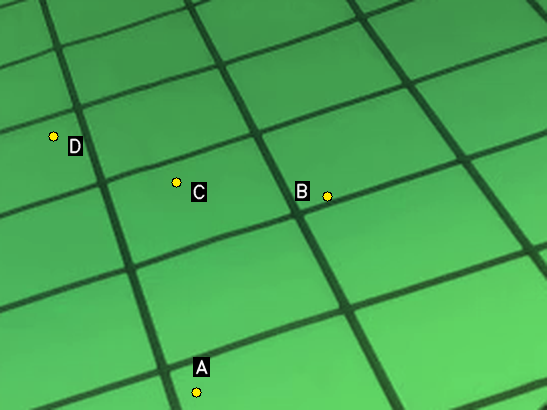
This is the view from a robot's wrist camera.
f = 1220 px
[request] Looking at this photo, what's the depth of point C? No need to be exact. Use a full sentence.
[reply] The distance between the camera and point C comes out to 350 millimeters.
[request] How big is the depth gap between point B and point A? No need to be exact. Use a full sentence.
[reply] With point A set to zero depth, point B sits at 46 millimeters.
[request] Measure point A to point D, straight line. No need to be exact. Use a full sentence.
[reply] The estimated distance from point D to point A is 118 millimeters.
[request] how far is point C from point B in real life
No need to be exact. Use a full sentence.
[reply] The distance from point B to point C is 44 millimeters.
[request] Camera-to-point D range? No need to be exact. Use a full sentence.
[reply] The distance from the camera to point D is 374 millimeters.
